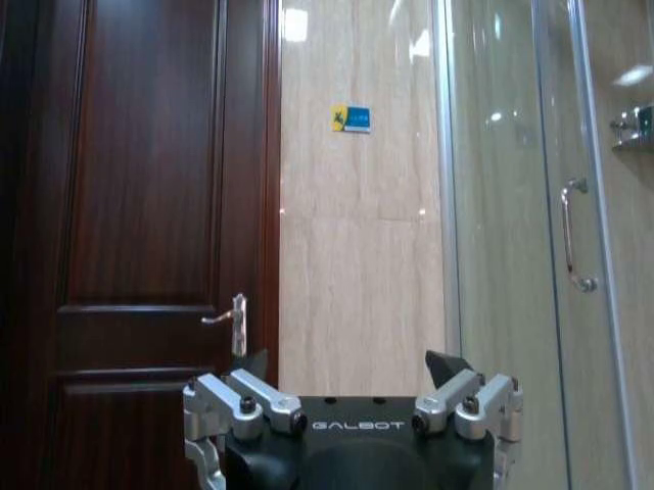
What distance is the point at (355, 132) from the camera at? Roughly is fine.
About 985 mm.

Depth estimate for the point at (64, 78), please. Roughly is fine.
About 985 mm.

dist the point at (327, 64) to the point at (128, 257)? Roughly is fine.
About 730 mm.

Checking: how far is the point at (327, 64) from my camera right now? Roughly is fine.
About 1011 mm.

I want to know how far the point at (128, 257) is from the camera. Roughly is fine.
About 956 mm.

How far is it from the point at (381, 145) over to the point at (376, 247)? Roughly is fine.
About 234 mm.

